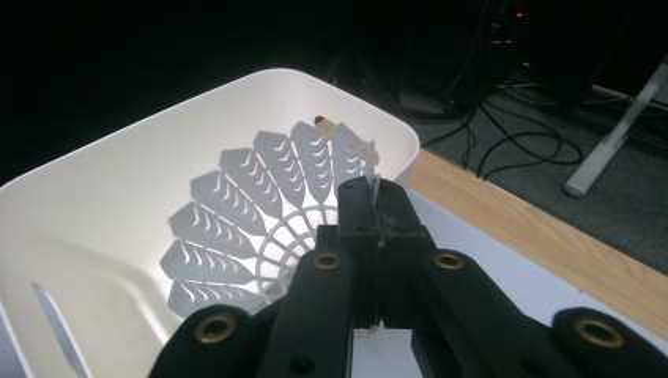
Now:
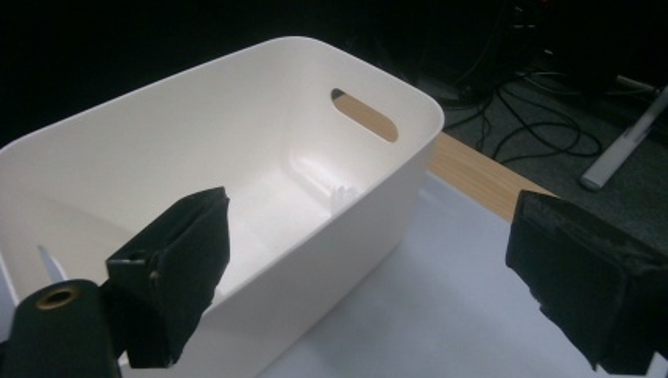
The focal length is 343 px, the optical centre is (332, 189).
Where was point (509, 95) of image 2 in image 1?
[492, 107]
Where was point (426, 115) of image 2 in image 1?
[403, 140]
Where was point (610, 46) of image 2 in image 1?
[583, 58]
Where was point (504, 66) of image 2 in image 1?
[485, 80]
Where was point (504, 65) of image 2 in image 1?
[485, 79]
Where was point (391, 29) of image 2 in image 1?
[374, 48]
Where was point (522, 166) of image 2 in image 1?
[507, 175]
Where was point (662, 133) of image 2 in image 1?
[638, 139]
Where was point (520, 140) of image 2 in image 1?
[505, 151]
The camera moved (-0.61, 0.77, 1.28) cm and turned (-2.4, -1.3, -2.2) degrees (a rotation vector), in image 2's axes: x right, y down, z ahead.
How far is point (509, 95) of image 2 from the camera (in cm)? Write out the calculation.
Match in image 1: (492, 107)
Lens distortion: small
Corrected for the turn = (492, 107) rotated by (2.4, 1.3, 2.2) degrees = (507, 97)
Parallax in x = 507 − 509 = -2 px, too small to triangulate
Estimated depth ≈ 164.3 cm
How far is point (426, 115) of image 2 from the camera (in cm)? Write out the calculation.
Match in image 1: (403, 140)
Lens distortion: small
Corrected for the turn = (403, 140) rotated by (2.4, 1.3, 2.2) degrees = (414, 128)
Parallax in y = 128 − 115 = 13 px
Pixels from centre = 128 − 189 = -61 px
Depth = (focal length × move down − pixels from centre × move ahead) ÷ parallax = (343 × 0.77 − (-61) × 1.28) ÷ 13 = (264.11 − (-78.08)) ÷ 13 = 342.19 ÷ 13 = 26.3 cm
